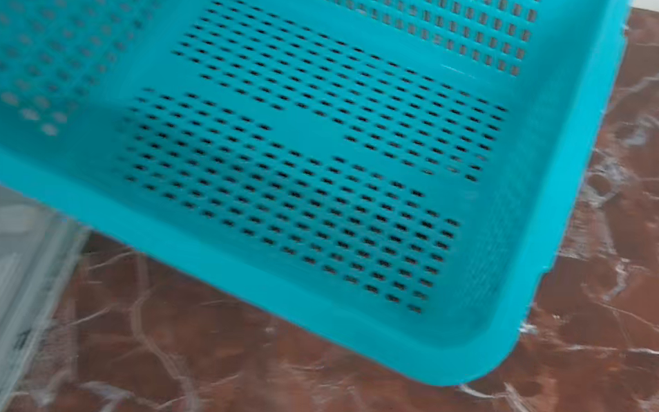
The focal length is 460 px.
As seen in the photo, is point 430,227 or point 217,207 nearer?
point 430,227

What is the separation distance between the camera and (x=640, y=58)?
350 mm

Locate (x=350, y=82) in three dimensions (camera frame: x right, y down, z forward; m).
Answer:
(0.020, -0.087, 0.374)

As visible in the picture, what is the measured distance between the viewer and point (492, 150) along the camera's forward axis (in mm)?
331

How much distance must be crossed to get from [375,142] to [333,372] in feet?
0.508

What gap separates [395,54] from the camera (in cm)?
38.0

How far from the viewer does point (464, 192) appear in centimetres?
32.0

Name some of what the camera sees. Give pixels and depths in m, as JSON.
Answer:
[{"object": "empty teal basket", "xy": [569, 130], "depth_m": 0.212}]

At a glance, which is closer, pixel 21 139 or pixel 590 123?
pixel 590 123

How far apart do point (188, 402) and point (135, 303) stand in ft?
0.231

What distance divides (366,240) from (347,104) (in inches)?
4.15

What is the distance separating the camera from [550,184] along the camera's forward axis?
202 millimetres

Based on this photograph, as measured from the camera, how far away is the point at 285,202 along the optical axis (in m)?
0.339

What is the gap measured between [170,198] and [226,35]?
0.133 meters

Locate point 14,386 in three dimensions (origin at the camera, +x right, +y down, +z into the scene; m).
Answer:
(-0.179, 0.101, 0.317)

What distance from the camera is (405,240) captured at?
0.311 meters

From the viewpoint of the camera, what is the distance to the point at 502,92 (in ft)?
1.145

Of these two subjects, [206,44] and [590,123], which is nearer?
[590,123]
